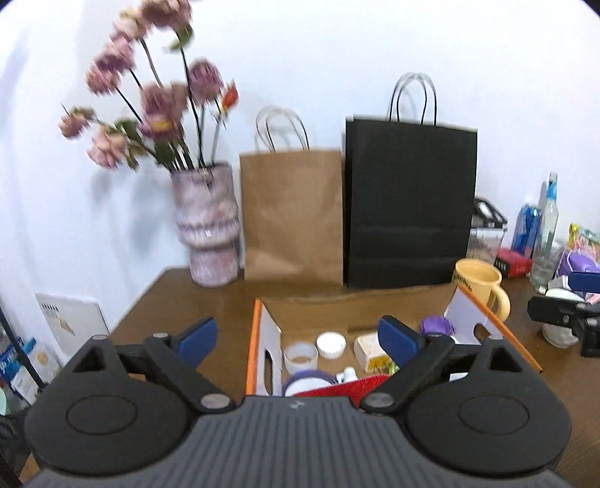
Operator: Planning a pinch grasp on the brown paper bag located at (x=290, y=190): how wide is it?
A) 20 centimetres
B) 35 centimetres
C) 61 centimetres
Robot: A
Operator: Distance, the black paper bag located at (x=409, y=176) to the brown paper bag located at (x=290, y=190)?
A) 82 centimetres
B) 22 centimetres
C) 43 centimetres
D) 158 centimetres
Robot: B
Operator: Which lies at the greater depth: the brown paper bag located at (x=290, y=190) or the white round lid located at (x=330, y=343)?
A) the white round lid
B) the brown paper bag
Robot: B
